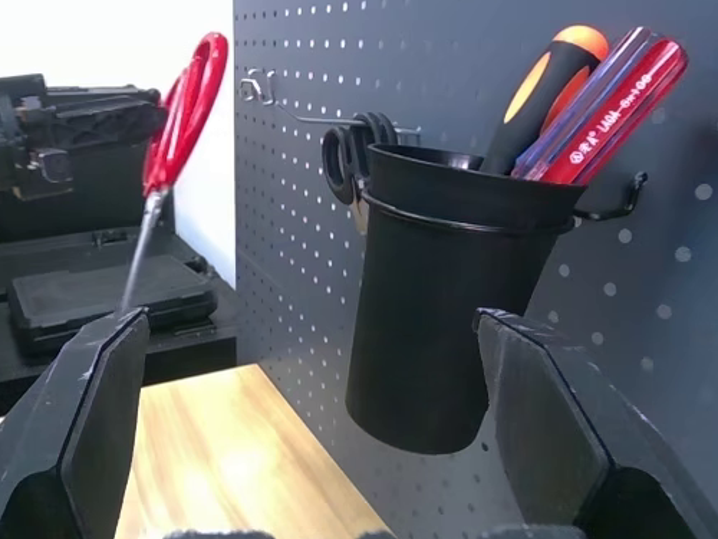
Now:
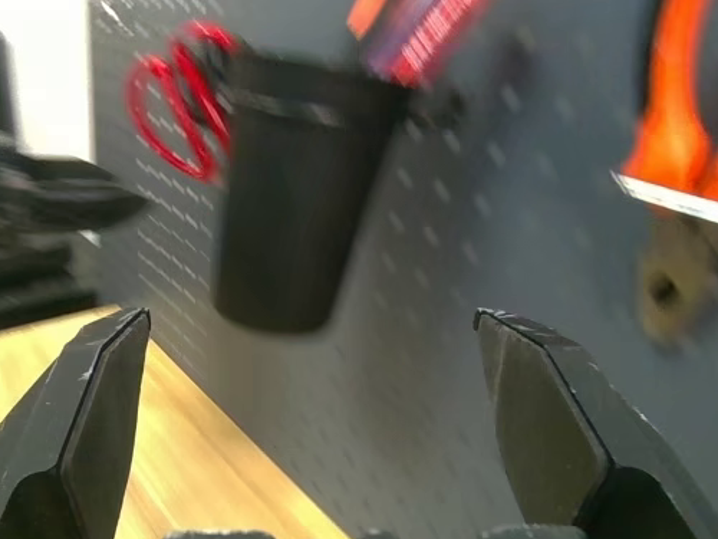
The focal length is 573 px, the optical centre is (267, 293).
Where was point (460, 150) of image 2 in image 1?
[635, 246]
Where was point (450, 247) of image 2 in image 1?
[621, 354]
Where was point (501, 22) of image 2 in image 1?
[691, 106]
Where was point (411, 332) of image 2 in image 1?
hidden
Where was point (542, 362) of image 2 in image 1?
on the gripper
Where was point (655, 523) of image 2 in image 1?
on the gripper
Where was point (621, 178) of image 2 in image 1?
out of view
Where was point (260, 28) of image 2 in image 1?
[407, 106]
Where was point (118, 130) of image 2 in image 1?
[264, 196]
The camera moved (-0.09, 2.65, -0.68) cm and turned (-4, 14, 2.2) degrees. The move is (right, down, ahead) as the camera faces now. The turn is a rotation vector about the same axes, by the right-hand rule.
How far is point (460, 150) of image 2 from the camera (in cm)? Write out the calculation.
Same point in image 1: (635, 246)
Lens distortion: small
With the camera's turn undone = (635, 246) rotated by (4, -14, -2.2) degrees = (461, 203)
Disparity in y = 203 - 150 = 53 px
Pixels from centre = 203 - 293 = -90 px
Depth = (focal length * move down - pixels from centre * move ahead) / disparity = (573 * 2.65 - (-90) * (-0.68)) / 53 = (1518.45 - 61.2) / 53 = 1457.25 / 53 = 27.5 cm
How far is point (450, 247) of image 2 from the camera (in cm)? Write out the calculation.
Same point in image 1: (621, 354)
Lens distortion: small
With the camera's turn undone = (621, 354) rotated by (4, -14, -2.2) degrees = (450, 300)
Disparity in y = 300 - 247 = 53 px
Pixels from centre = 300 - 293 = 7 px
Depth = (focal length * move down - pixels from centre * move ahead) / disparity = (573 * 2.65 - 7 * (-0.68)) / 53 = (1518.45 - (-4.76)) / 53 = 1523.21 / 53 = 28.7 cm
